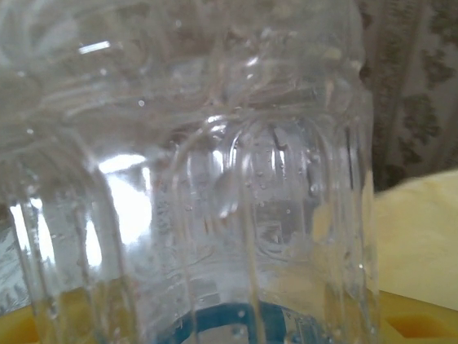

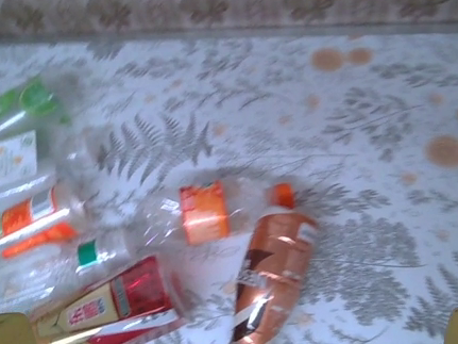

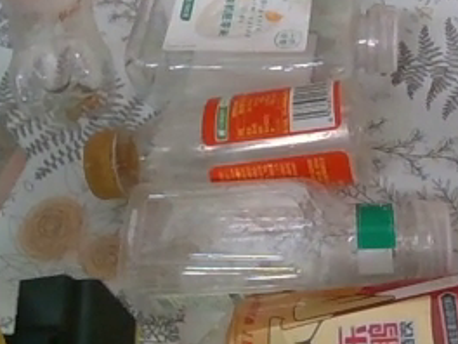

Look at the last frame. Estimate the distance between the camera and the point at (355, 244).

331 mm

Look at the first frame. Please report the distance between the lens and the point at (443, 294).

271 mm

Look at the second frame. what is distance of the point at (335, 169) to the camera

453 mm

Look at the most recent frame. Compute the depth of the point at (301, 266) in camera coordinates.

329 mm

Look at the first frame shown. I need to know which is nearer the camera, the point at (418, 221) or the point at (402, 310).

The point at (402, 310)

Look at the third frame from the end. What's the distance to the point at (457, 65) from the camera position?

313 mm

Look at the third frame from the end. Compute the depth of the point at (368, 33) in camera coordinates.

434 mm

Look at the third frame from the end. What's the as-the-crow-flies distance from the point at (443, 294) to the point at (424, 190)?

144 mm

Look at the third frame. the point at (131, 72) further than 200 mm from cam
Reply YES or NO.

YES

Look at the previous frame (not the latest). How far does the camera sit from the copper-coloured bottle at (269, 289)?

351 mm

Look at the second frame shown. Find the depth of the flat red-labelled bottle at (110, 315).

354 mm

